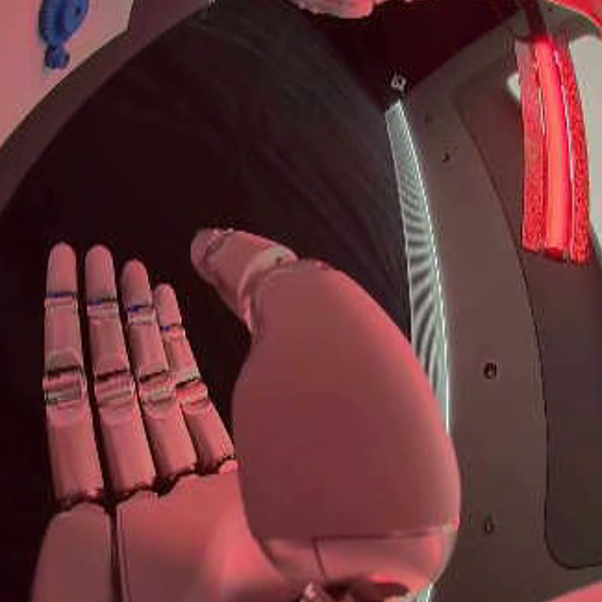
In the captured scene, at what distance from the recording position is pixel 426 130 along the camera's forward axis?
217.9 cm

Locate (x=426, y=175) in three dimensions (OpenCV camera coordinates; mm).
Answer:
(1196, -927, 2118)

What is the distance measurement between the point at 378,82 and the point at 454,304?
211.4cm

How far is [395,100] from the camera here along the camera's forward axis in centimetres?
259.0

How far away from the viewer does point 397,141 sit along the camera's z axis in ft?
8.147

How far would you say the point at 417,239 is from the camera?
206.5cm

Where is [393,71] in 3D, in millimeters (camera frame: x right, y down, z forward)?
(1114, -1999, 2293)

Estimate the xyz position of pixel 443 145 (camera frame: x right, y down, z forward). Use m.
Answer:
(1.350, -1.132, 1.999)

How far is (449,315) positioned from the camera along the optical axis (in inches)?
66.98

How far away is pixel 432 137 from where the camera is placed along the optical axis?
211.7 centimetres

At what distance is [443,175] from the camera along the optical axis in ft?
6.457

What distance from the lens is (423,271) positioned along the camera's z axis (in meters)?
1.958

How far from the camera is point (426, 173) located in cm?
211.7
